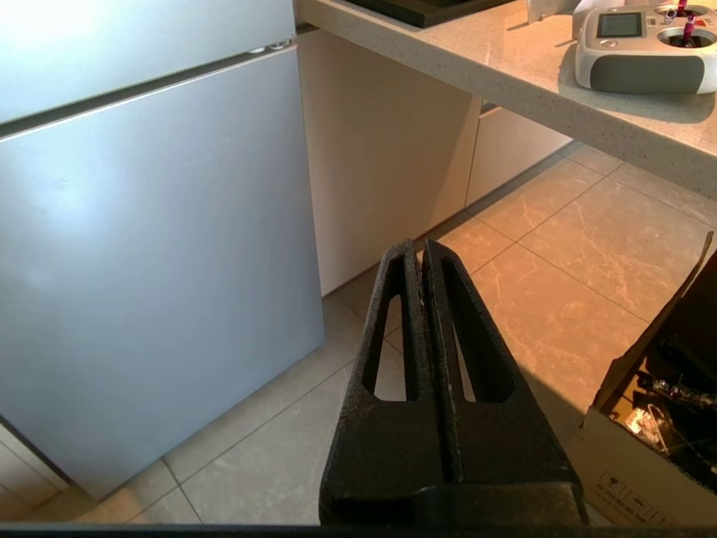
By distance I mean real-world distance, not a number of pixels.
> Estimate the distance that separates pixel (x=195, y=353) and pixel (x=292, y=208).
I get 0.347 meters.
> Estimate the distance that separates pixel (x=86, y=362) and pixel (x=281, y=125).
I get 0.506 meters.
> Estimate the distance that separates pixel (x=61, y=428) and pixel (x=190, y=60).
I get 0.653 meters.
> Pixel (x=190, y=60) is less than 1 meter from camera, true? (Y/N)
Y
